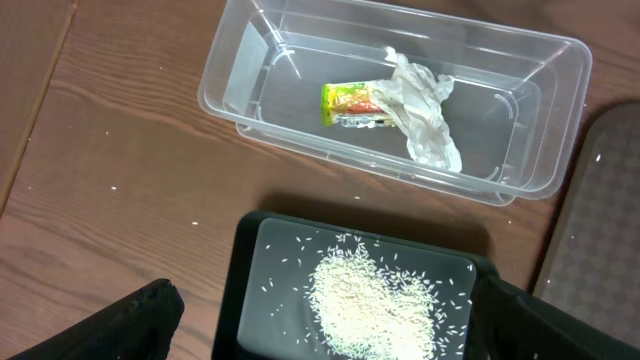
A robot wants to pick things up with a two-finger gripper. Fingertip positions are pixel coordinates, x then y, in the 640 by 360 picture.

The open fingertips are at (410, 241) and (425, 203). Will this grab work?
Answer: No

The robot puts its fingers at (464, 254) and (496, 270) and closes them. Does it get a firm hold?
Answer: No

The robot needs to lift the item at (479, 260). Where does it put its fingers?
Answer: [[446, 264], [454, 239]]

